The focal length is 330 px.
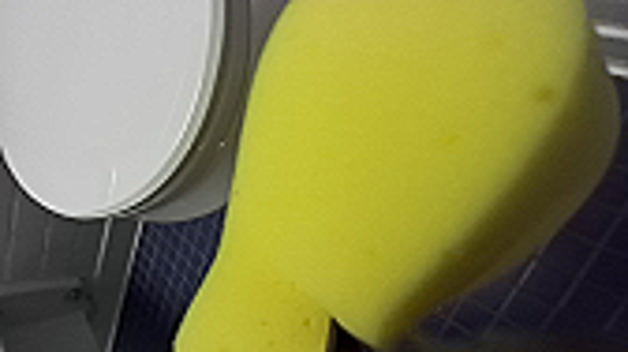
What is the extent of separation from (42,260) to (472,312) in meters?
1.082

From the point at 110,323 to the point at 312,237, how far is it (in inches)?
55.72

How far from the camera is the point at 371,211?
7.9 centimetres

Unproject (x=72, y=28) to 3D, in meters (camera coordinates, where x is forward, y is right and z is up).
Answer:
(0.314, -0.225, 0.146)

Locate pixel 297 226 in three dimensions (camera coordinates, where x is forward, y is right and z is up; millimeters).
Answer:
(86, -2, -13)

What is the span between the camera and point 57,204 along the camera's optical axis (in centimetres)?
33.6

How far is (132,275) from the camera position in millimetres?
1151

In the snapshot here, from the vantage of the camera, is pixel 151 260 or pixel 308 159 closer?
pixel 308 159

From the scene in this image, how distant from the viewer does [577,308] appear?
430mm

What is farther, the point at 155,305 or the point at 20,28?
the point at 155,305

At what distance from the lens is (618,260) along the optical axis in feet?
1.336

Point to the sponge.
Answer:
(420, 162)

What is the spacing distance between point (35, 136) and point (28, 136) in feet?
0.074

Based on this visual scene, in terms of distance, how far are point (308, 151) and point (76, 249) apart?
3.768 feet

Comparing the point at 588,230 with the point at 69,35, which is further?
the point at 588,230

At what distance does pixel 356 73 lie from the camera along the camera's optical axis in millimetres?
78

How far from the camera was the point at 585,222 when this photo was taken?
0.425 m

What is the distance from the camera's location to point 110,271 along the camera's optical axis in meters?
1.105
